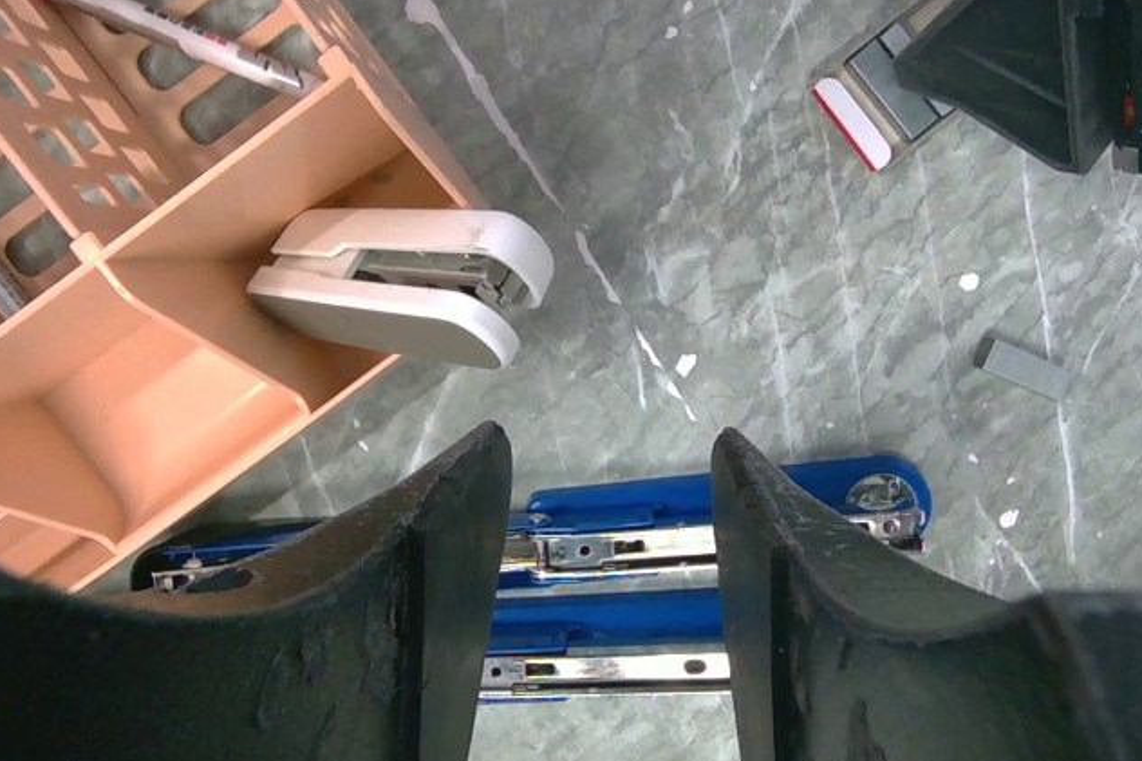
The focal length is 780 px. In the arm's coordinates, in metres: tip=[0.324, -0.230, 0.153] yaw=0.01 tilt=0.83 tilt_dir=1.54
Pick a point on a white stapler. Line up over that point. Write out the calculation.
White stapler: pixel (391, 281)
Going straight down, the gripper lands at: (608, 367)
Gap right in the image ≈ -0.065 m
Gap up in the image ≈ 0.031 m
Image right, in the arm's axes = (cos(yaw), sin(yaw)) = (cos(0.01), sin(0.01)) = (1.000, 0.010)
Image up, in the arm's axes = (-sin(yaw), cos(yaw)) = (-0.010, 1.000)
Move = gap right × image right + gap up × image up = -0.065 × (1.000, 0.010) + 0.031 × (-0.010, 1.000) = (-0.065, 0.030) m
Goal = tip + move = (0.324, -0.230) + (-0.065, 0.030) = (0.259, -0.200) m
Length of the move = √((-0.065)² + 0.030²) = 0.072 m
Lined up before the move (within 0.02 m)? 0.072 ≥ 0.02, so no
